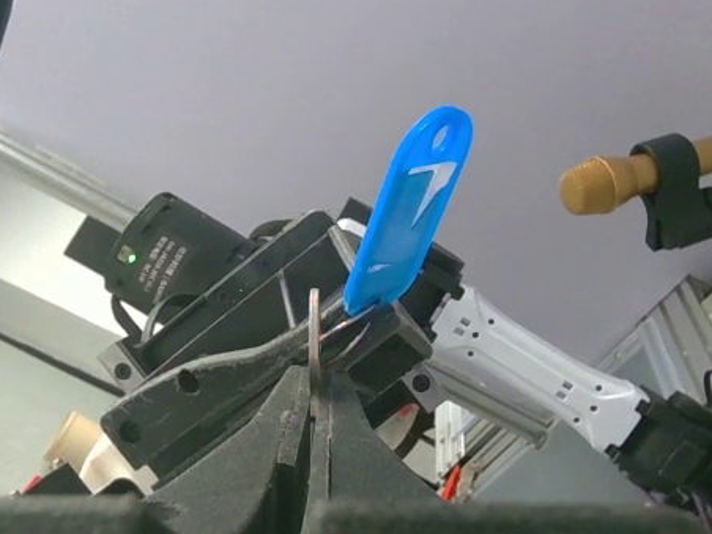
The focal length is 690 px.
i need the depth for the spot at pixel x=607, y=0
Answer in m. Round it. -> The z-distance from the camera to the spot at pixel x=607, y=0 is 0.71 metres.
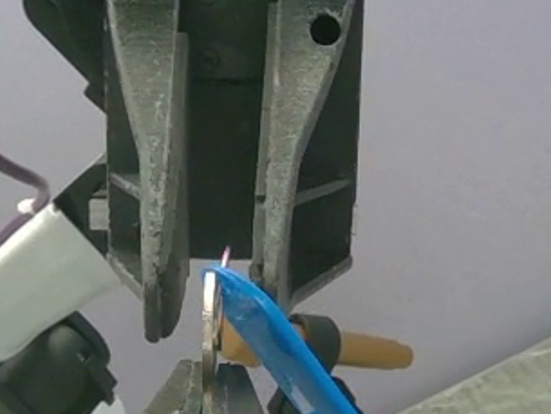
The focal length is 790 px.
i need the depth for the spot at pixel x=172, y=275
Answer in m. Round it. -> The z-distance from the camera to the spot at pixel x=172, y=275 is 0.16 metres.
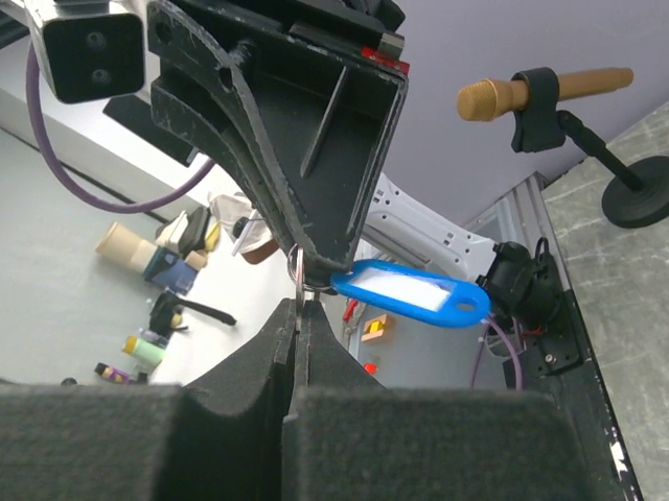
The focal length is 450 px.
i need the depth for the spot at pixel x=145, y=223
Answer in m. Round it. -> The z-distance from the camera to the spot at pixel x=145, y=223 is 3.23 metres.
